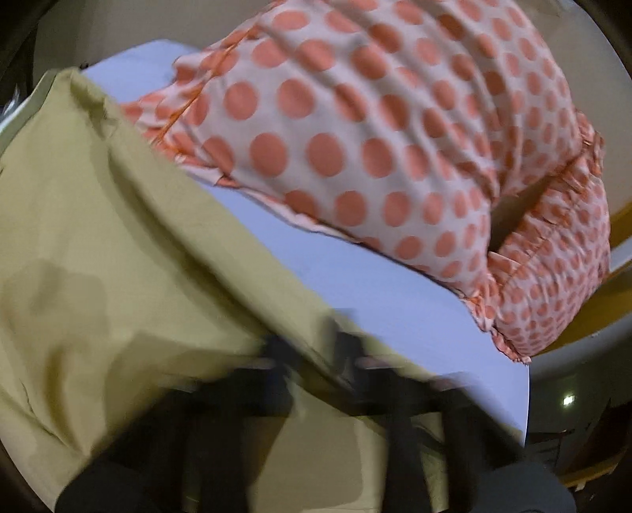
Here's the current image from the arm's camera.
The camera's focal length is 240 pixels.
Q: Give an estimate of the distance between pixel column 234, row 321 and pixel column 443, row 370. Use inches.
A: ~8.6 inches
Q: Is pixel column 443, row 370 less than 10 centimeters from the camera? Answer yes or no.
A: no
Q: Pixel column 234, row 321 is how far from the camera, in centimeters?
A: ~11.7 centimeters
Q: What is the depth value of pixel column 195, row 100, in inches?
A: ~5.5 inches
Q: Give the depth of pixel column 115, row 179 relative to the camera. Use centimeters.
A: ~10.2 centimeters
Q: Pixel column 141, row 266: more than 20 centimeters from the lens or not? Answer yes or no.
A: no
